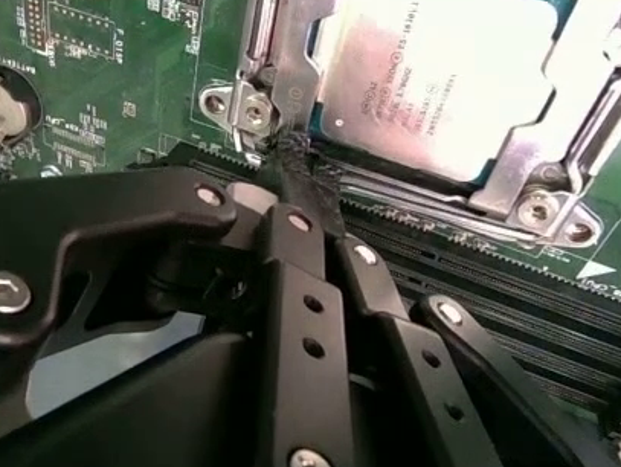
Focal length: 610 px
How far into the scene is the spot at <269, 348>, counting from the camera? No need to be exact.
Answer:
3 inches.
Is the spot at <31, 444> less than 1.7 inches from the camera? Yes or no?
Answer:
No.
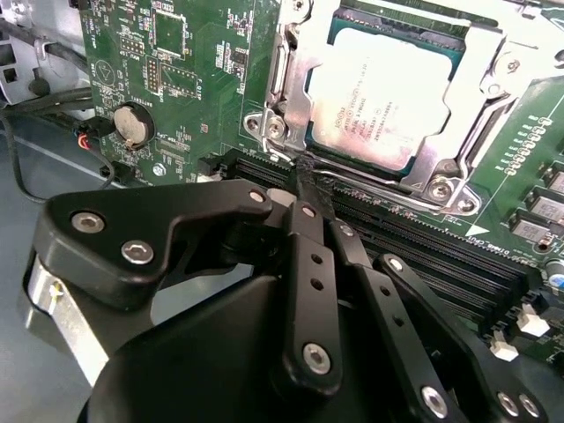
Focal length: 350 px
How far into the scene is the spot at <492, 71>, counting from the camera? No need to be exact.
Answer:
4 inches.
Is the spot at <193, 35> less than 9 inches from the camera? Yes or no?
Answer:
Yes.
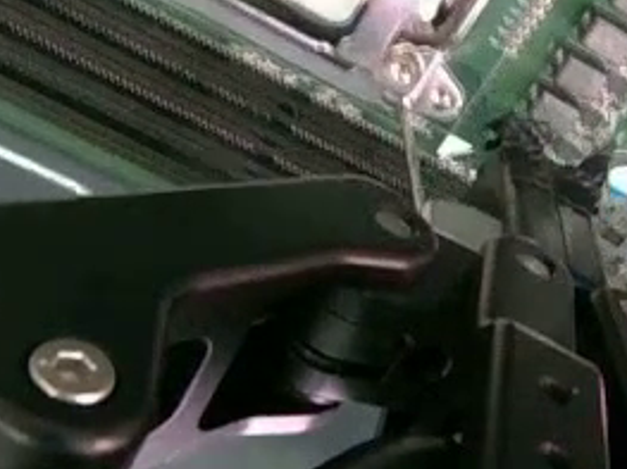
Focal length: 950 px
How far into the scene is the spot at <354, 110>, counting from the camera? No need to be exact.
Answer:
9 inches.
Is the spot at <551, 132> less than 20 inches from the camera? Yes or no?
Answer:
Yes.
